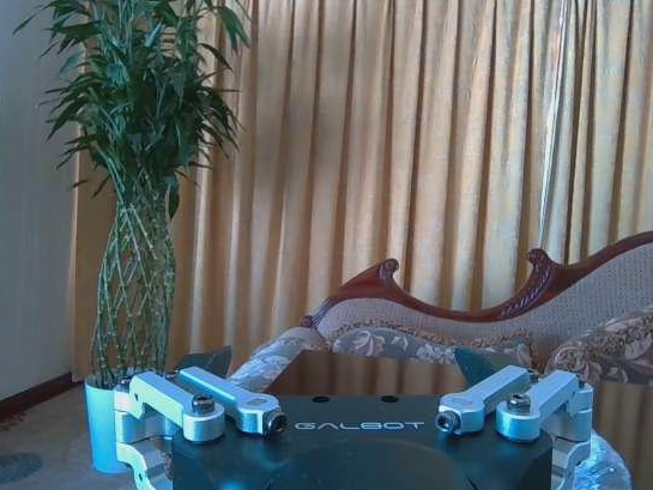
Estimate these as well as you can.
Input: Nearer to camera: the surface at (418, 109), or the bottle seen at (596, 488)?
Output: bottle seen at (596, 488)
Input: Quick one: the surface at (271, 266) nearer the lens than the surface at (605, 314)?
Output: no
Input: What depth does the camera see the surface at (257, 211) at (meters)? Number only.
Output: 2.49
Input: In three-dimensional space, how far apart are the bottle seen at (596, 488) and the surface at (605, 314) (meters)? Number only.
Output: 1.57
